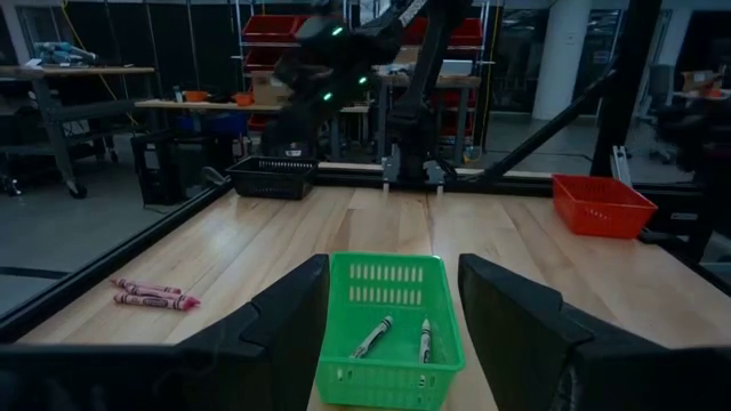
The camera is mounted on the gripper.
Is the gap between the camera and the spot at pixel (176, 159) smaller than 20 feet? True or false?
True

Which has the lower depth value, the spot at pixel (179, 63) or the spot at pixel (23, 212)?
spot at pixel (23, 212)

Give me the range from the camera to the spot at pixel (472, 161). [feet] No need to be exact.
12

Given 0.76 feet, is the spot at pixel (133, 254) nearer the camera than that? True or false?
False

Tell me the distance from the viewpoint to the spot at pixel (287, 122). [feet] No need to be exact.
2

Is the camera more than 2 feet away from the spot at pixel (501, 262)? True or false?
False

